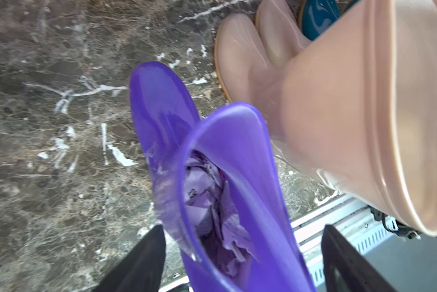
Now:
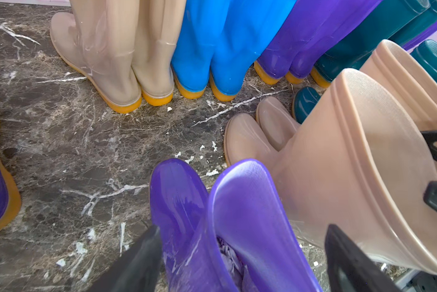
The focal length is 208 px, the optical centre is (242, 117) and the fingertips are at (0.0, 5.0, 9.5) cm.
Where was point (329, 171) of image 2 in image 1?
[334, 110]
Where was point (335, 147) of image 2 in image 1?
[350, 85]
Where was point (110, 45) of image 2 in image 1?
out of view
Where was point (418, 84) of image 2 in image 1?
out of view
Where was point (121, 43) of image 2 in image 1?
out of view
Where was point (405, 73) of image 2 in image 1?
out of view
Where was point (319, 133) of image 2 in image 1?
[333, 61]
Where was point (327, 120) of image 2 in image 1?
[349, 46]
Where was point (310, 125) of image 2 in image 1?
[322, 47]
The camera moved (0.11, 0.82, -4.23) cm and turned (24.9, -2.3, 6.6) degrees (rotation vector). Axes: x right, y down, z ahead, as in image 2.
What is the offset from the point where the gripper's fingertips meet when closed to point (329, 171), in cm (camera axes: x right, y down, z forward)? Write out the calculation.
Same point in image 1: (334, 110)
Lens distortion: small
Corrected for the turn = (334, 110) rotated by (-24.9, 2.3, -6.6) degrees = (356, 193)
Parallax in x = 356 − 329 = 27 px
Pixels from centre = 356 − 242 = 114 px
Depth = (focal length × move right − pixels from centre × move ahead) ÷ parallax = (208 × 0.11 − 114 × (-4.23)) ÷ 27 = (22.88 − (-482.22)) ÷ 27 = 505.1 ÷ 27 = 18.7 cm
Right of the camera ≈ 7.9 cm
Down from the camera ≈ 4.5 cm
Offset = (right, down, depth) − fingertips = (7.9, 4.5, 18.7) − (0.0, 5.0, 9.5) = (7.9, -0.5, 9.2) cm
Is that point where the fingertips would close? no
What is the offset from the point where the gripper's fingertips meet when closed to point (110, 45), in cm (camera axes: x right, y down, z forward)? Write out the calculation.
Same point in image 1: out of view, so can't triangulate
Estimated depth ≈ 25.6 cm
Right of the camera ≈ -16.2 cm
Down from the camera ≈ -8.3 cm
Offset = (right, down, depth) − fingertips = (-16.2, -8.3, 25.6) − (0.0, 5.0, 9.5) = (-16.2, -13.3, 16.1) cm
Is that point where the fingertips would close? no
